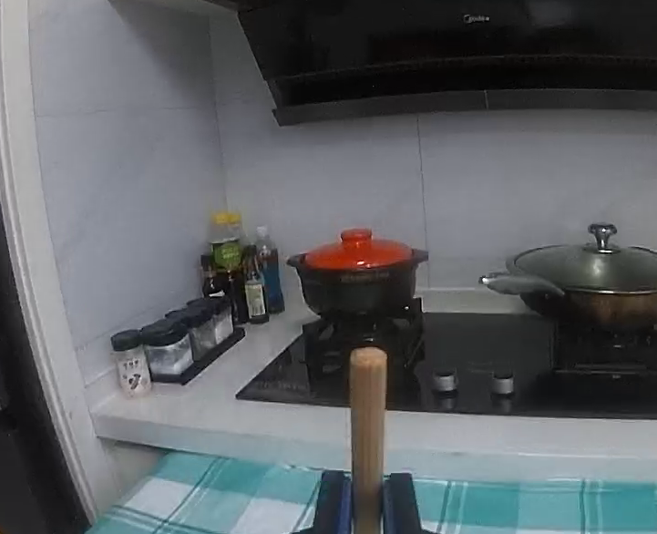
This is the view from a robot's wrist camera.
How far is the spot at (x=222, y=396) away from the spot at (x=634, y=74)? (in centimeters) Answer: 95.7 cm.
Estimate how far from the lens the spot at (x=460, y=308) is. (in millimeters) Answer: 1193 mm.
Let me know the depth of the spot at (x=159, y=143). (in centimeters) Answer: 110.9 cm.
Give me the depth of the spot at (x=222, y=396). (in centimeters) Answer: 90.6 cm.
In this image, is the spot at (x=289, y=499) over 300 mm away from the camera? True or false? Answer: True.
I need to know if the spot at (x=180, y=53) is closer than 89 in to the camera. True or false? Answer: True.
